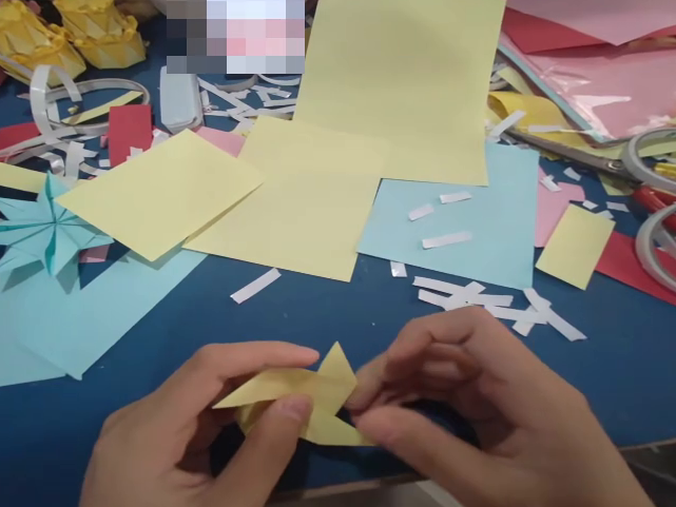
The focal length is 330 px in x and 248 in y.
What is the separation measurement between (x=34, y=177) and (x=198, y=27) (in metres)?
0.25

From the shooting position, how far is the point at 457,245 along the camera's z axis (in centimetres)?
21.7

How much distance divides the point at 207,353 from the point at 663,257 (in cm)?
28.0

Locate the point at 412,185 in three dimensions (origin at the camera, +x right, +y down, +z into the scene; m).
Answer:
(0.053, -0.065, 0.237)

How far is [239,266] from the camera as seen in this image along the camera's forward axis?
7.81 inches

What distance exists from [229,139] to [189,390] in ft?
0.71

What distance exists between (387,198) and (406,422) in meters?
0.17

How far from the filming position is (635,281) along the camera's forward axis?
217mm

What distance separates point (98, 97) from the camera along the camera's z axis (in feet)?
0.85

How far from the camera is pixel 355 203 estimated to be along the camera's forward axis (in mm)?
227

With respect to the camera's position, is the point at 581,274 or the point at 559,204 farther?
the point at 559,204

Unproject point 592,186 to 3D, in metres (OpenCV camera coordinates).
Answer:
(0.183, -0.065, 0.251)

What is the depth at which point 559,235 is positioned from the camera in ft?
0.75

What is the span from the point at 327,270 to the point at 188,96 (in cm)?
20.7

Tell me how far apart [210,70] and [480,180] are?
0.910 ft

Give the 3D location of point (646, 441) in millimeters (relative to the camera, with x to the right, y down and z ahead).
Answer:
(145, 117, 180)

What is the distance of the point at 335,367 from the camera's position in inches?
5.34

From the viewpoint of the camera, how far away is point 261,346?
0.391 feet

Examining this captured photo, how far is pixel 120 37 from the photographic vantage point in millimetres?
249
